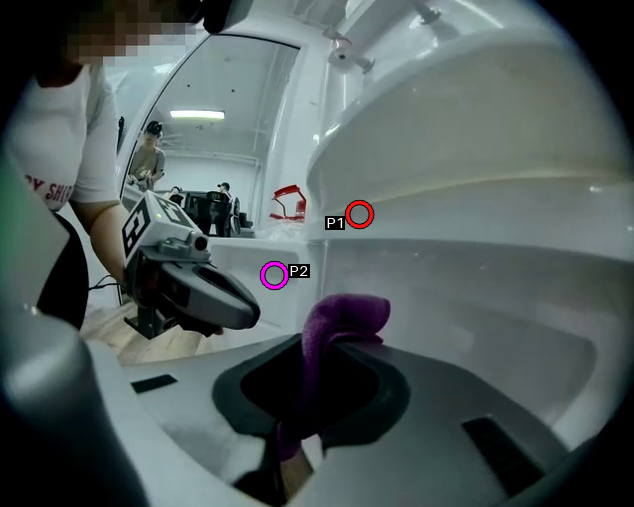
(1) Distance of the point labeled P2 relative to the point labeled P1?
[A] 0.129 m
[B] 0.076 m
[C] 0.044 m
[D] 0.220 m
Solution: D
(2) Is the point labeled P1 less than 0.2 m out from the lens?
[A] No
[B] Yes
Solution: B
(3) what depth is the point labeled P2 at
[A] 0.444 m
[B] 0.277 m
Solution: B
